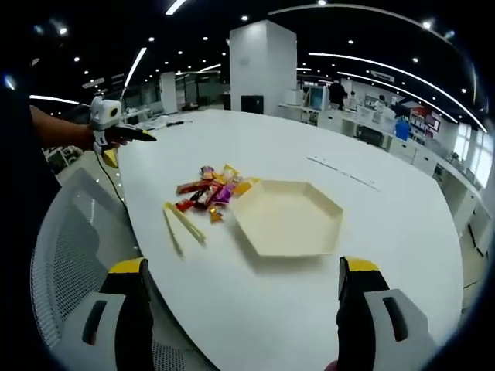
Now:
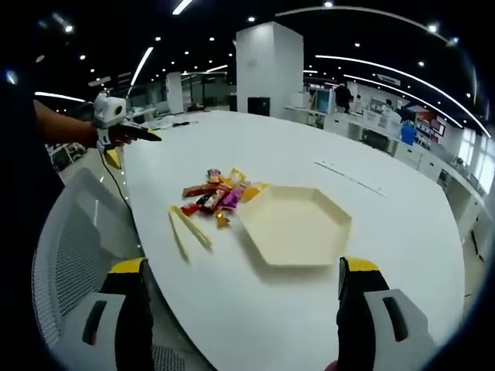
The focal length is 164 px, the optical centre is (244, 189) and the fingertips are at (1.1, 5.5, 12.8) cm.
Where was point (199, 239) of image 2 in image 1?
[193, 234]
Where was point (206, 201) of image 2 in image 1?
[199, 197]
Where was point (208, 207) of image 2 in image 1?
[202, 203]
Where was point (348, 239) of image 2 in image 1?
[340, 230]
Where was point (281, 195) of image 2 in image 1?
[273, 189]
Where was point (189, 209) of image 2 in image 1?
[184, 205]
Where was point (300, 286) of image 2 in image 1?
[294, 276]
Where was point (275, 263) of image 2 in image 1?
[267, 255]
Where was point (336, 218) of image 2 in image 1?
[328, 211]
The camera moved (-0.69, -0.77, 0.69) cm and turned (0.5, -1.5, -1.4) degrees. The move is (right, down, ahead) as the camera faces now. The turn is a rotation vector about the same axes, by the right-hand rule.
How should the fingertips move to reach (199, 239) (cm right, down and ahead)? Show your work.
In image 1: (193, 234)
Lens distortion: small
Without the rotation = (193, 234) rotated by (-0.5, 1.5, 1.4) degrees = (196, 234)
Disparity in y = 234 - 239 = -5 px, too small to triangulate
Depth by eye ≈ 27.6 cm
Right of the camera ≈ -8.2 cm
Down from the camera ≈ 9.1 cm
Offset = (right, down, depth) - fingertips = (-8.2, 9.1, 27.6) - (1.1, 5.5, 12.8) = (-9.3, 3.6, 14.8) cm
If I closed now, would that point be between the fingertips? no
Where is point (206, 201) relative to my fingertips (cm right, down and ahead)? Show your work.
In image 1: (199, 197)
Lens distortion: small
Without the rotation = (199, 197) rotated by (-0.5, 1.5, 1.4) degrees = (203, 197)
Disparity in y = 197 - 201 = -4 px, too small to triangulate
Depth by eye ≈ 35.3 cm
Right of the camera ≈ -8.5 cm
Down from the camera ≈ 2.7 cm
Offset = (right, down, depth) - fingertips = (-8.5, 2.7, 35.3) - (1.1, 5.5, 12.8) = (-9.6, -2.8, 22.5) cm
If I closed now, would that point be between the fingertips? no
